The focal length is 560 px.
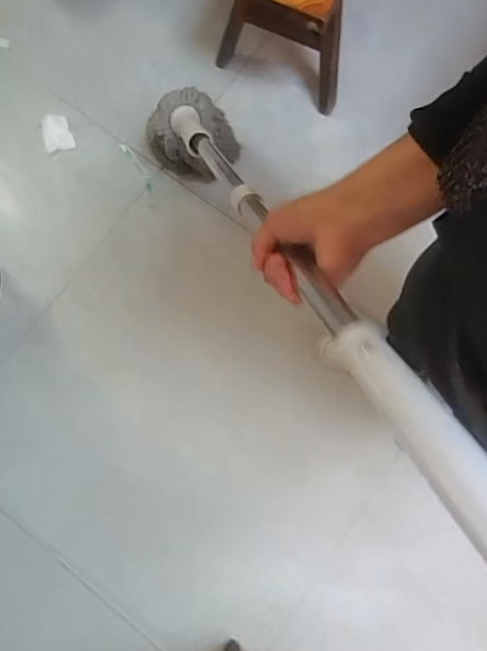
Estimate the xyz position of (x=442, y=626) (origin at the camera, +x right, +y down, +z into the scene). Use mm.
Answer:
(385, 580, 1186)

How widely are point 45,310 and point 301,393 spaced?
61.5cm

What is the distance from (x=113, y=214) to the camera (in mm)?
1312

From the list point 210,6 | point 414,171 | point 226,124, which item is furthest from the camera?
point 210,6

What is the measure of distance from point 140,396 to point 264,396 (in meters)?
0.276

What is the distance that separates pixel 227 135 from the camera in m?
1.214

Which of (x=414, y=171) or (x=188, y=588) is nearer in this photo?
(x=414, y=171)

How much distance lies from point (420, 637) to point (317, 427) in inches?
17.13

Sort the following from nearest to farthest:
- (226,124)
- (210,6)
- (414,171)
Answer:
1. (414,171)
2. (226,124)
3. (210,6)

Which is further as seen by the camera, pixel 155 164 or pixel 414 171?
pixel 155 164

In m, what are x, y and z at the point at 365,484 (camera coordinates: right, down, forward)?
(0.257, 0.332, 1.254)

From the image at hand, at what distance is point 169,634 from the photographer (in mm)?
1184

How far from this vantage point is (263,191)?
1291mm

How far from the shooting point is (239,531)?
124.1 cm

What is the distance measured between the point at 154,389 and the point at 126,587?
0.396 meters

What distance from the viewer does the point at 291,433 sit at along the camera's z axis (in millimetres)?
1277

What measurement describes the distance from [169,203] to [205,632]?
2.994 ft

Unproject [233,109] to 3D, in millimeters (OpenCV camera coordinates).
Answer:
(-26, -487, 1211)

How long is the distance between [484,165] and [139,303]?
107.0 centimetres

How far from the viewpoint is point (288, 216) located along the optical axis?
427 mm

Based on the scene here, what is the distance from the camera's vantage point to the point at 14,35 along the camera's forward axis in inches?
55.01

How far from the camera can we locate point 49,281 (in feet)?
4.257
